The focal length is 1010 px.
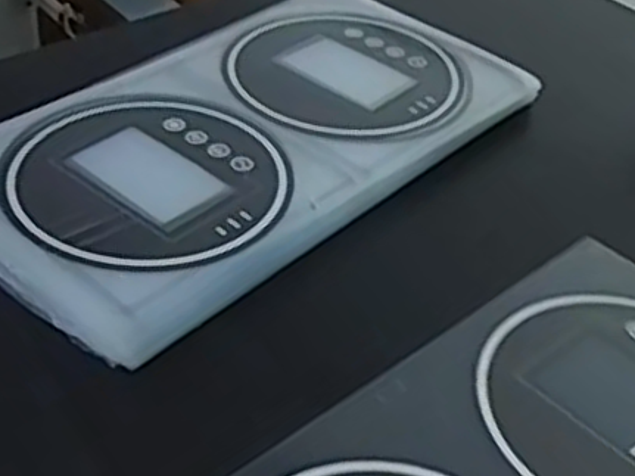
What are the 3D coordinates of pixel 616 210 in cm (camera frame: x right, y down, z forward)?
(30.0, -2.8, 101.4)

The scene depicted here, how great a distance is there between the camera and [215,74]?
696mm

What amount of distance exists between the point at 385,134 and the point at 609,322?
0.618 ft

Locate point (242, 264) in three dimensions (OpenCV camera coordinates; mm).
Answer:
(-42, 15, 562)

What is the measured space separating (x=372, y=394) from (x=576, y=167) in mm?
551

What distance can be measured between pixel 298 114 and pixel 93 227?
0.181 metres

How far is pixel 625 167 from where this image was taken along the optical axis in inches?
39.20

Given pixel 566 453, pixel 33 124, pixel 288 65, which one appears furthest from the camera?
pixel 288 65

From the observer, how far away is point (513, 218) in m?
1.014

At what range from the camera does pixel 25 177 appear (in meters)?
0.594

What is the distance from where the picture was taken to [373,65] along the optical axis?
0.722 meters

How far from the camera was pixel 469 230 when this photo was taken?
1.017 metres

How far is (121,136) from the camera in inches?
25.28

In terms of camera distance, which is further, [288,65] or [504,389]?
[288,65]

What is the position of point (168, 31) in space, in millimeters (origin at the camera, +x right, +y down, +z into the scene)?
(-108, -149, 725)

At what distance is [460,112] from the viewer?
68.8cm

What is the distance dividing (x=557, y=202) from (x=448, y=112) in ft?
1.179

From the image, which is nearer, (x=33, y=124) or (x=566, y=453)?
(x=566, y=453)

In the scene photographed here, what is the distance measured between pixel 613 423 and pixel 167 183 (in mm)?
288

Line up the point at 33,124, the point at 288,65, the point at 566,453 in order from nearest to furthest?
the point at 566,453 < the point at 33,124 < the point at 288,65

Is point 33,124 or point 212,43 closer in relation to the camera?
point 33,124

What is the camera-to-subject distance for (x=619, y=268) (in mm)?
605

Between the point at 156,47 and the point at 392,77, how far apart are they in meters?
0.168
